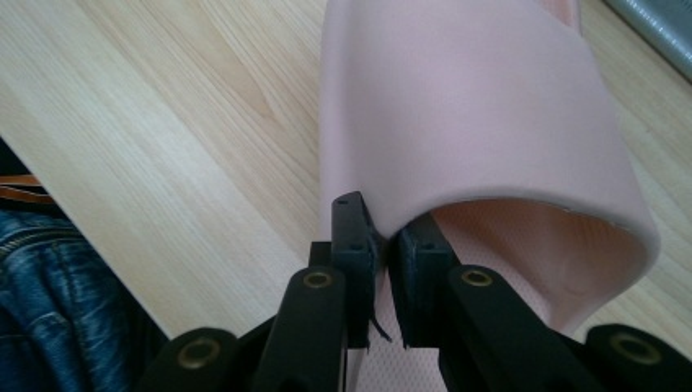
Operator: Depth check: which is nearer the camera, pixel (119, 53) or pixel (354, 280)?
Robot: Pixel (354, 280)
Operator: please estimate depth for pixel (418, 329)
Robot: 7.5 centimeters
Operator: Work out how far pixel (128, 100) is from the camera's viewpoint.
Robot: 19.7 centimeters
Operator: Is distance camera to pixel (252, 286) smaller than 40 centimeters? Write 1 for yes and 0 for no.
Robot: 1
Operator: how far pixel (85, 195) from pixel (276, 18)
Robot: 14.4 centimeters
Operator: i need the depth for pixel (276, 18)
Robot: 19.4 centimeters
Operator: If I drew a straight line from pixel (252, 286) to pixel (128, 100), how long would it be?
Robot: 12.5 centimeters
